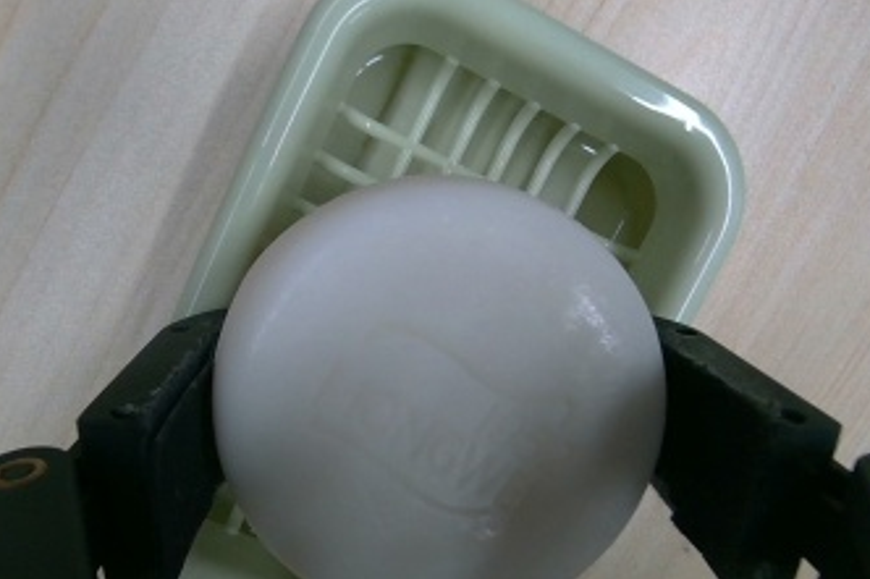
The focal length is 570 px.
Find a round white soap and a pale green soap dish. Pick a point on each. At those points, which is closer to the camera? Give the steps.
Round white soap: pixel (438, 386), depth ≈ 7.3 cm
Pale green soap dish: pixel (438, 85), depth ≈ 11.7 cm
Comparison: 7.3 < 11.7
Closer to the camera: round white soap
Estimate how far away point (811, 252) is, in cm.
13.6
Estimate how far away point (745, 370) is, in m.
0.076
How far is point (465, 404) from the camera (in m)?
0.073
